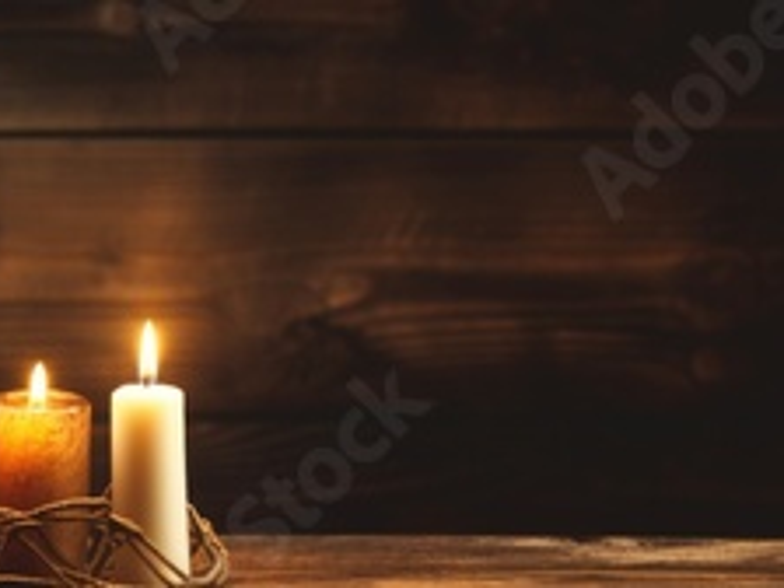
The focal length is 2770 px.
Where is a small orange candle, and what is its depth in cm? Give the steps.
Position in the image: (40, 460)
Endpoints: (40, 365), (40, 572)
Apparent span = 572 - 365 = 207 px
Actual span ≈ 12.3 cm
Depth = focal length · actual span / apparent span = 2770 · 12.3 / 207 = 164.6 cm
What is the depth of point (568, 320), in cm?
196.8
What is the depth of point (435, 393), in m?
1.972
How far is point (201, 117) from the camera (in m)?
1.941
